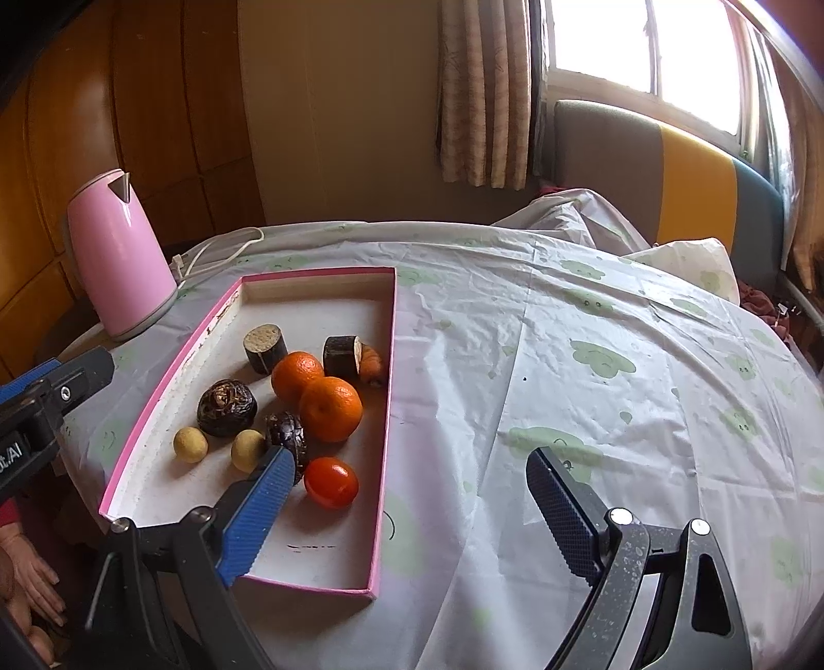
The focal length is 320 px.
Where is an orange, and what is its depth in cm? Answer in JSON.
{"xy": [330, 403], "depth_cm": 18.1}
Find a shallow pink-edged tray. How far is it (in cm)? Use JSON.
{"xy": [315, 548], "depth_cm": 14.7}
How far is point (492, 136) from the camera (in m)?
0.839
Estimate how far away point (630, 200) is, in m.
0.758
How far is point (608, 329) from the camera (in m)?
0.289
